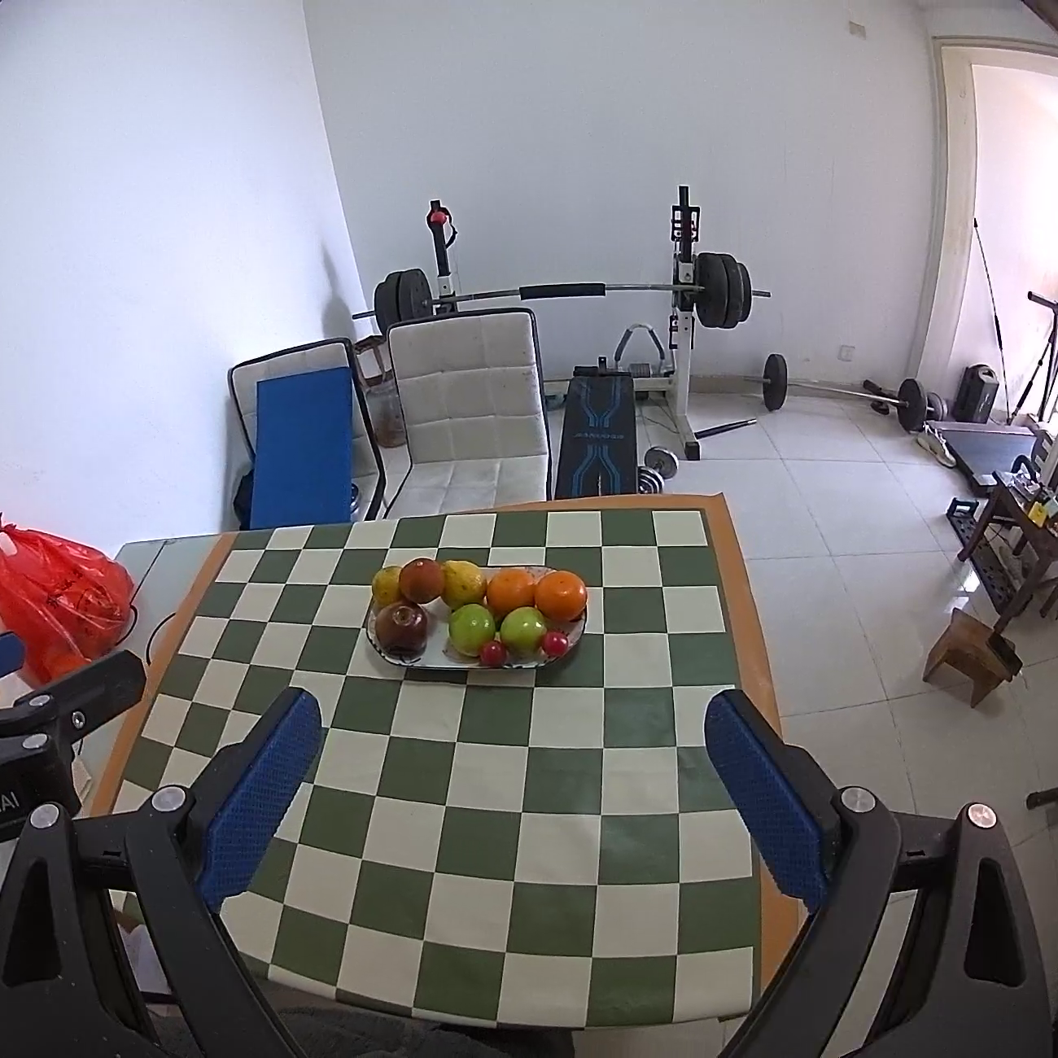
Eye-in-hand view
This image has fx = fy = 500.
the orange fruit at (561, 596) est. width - 61 mm
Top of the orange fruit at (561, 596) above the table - 66 mm
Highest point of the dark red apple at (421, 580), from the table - 102 mm
